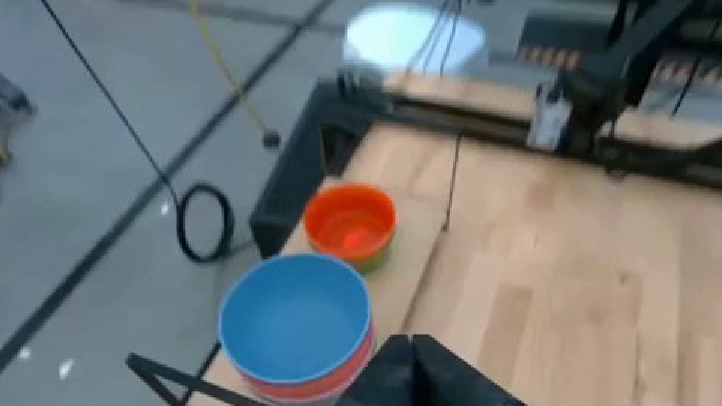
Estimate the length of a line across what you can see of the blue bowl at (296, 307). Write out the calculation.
Actual span: about 14.8 cm
Edge pixels: (219, 319), (370, 319)
Span in the image = 370 - 219 = 151 px
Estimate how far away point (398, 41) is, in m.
1.512
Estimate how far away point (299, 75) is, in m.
2.484
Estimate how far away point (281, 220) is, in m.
1.152
